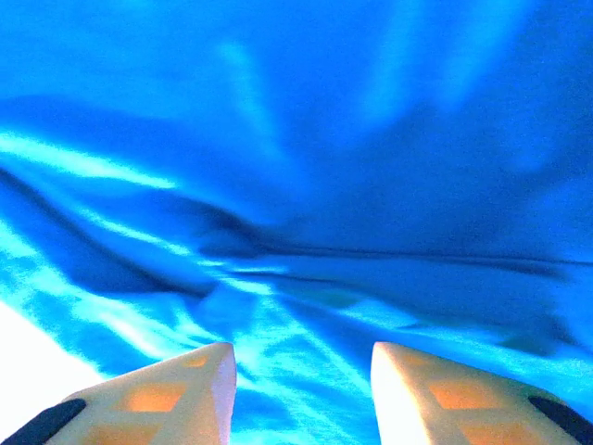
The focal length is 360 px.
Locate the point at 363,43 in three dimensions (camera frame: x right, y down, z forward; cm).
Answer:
(1.6, -4.3, 8.6)

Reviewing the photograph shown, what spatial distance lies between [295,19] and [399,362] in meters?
0.082

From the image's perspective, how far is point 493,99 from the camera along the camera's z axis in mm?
83

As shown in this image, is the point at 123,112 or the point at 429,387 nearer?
the point at 429,387

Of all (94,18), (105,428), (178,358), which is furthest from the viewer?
(94,18)

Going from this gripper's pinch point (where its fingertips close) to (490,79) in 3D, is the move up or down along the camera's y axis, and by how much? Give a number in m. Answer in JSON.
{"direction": "up", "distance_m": 0.068}

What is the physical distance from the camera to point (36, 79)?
13.1cm

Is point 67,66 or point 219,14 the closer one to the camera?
point 219,14

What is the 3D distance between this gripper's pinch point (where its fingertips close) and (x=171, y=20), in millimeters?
100

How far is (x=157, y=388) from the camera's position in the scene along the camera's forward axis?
7.0cm

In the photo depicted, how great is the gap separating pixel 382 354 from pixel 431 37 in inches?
2.88

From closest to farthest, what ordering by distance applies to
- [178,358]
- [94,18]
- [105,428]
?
[105,428] → [178,358] → [94,18]

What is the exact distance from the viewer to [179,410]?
6.0 centimetres

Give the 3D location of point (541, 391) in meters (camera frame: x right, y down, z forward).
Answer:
(0.044, 0.030, 0.065)

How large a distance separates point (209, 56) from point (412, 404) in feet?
0.321

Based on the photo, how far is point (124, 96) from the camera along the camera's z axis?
12.0 centimetres

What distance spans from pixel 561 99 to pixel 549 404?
0.061 metres

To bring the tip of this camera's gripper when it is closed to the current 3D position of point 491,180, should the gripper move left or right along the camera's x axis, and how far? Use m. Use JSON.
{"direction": "right", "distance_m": 0.047}

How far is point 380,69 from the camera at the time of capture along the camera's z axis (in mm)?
88

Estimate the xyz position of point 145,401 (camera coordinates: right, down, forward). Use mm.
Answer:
(-29, 34, 69)

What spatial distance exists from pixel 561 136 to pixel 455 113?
0.023m

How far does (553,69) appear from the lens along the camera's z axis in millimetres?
76

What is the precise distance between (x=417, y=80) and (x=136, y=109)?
0.089m

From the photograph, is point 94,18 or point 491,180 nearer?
point 491,180

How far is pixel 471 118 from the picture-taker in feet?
0.286

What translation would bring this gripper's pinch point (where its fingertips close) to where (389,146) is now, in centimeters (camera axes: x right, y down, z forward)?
(2.3, -5.6, 0.2)

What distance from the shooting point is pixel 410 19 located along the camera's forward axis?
0.265 feet
